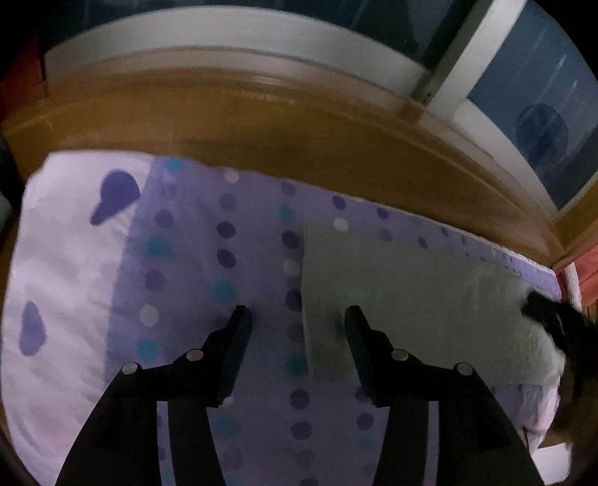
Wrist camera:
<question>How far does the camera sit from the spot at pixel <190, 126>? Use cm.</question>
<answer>Approximately 11.7 cm.</answer>
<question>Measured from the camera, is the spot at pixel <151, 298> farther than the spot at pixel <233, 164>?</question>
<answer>No.</answer>
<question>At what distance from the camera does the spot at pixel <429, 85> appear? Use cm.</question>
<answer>Approximately 17.2 cm.</answer>
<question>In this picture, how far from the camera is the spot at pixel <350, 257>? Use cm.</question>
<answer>Approximately 14.7 cm.</answer>
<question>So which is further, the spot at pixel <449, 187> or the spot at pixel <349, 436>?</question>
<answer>The spot at pixel <449, 187>.</answer>
